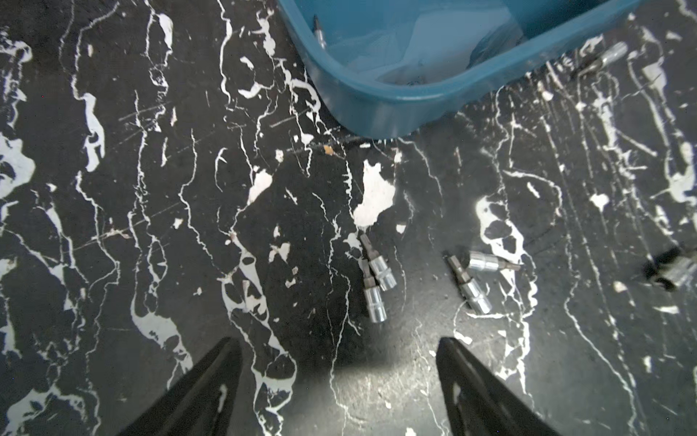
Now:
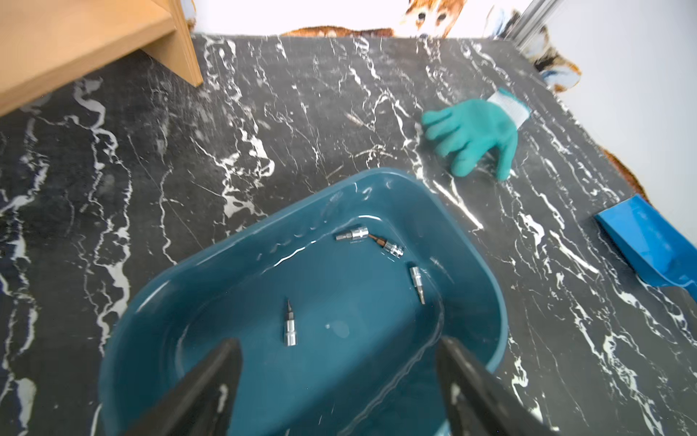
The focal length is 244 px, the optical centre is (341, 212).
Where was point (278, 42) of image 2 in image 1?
out of view
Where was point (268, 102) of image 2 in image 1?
out of view
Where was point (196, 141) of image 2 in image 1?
out of view
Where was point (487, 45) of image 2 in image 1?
out of view
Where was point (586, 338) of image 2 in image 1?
out of view
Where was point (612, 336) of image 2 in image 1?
out of view
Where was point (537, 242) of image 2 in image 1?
out of view
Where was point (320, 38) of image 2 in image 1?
out of view
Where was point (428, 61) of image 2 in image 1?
out of view
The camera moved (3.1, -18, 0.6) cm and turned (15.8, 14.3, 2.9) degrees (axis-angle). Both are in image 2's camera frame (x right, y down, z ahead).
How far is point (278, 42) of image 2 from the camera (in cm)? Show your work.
Match in image 1: out of view, so can't triangulate
Depth by eye: about 34.9 cm
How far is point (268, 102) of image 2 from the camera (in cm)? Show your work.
Match in image 1: out of view, so can't triangulate
Depth by eye: about 30.0 cm
